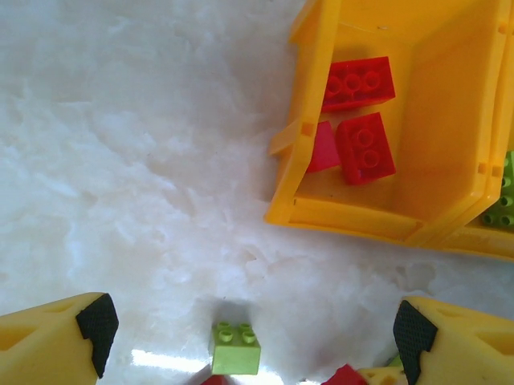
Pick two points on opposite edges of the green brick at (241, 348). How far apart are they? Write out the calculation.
Real size ≈ 3.3 cm
Edges: (210, 348), (260, 348)
Apparent size = 260 - 210 = 50 px
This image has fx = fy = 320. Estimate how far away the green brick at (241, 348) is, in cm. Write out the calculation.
Depth = focal length · real size / apparent size = 320 · 3.3 / 50 = 21.1 cm
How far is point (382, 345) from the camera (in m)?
0.263
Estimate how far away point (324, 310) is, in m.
0.253
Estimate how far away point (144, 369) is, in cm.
22.7
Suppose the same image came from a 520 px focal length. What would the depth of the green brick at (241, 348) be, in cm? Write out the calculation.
Depth = focal length · real size / apparent size = 520 · 3.3 / 50 = 34.3 cm
